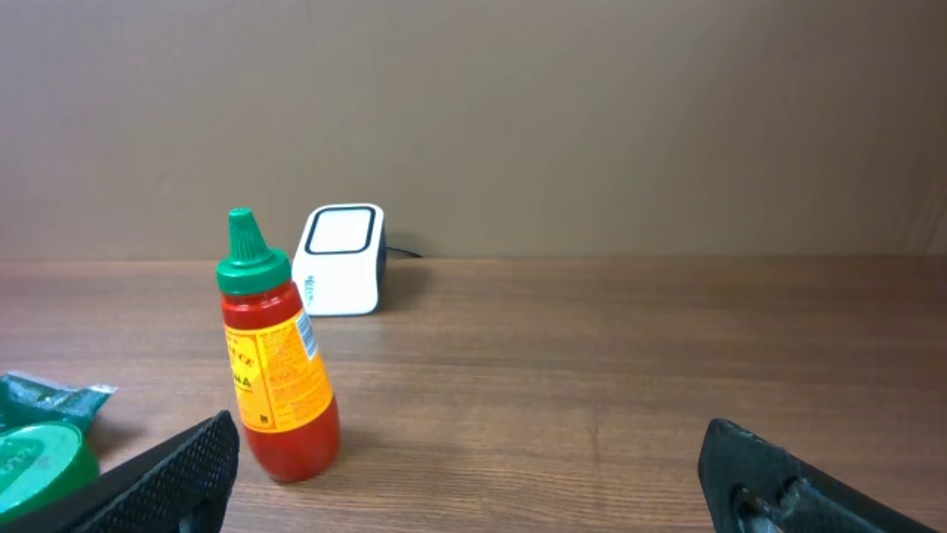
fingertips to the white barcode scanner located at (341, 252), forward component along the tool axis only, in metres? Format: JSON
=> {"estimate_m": 0.40}
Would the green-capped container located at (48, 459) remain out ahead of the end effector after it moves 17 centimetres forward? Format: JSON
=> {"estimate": false}
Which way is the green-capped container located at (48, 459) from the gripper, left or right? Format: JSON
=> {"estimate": "left"}
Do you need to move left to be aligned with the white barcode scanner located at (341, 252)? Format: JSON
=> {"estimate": true}
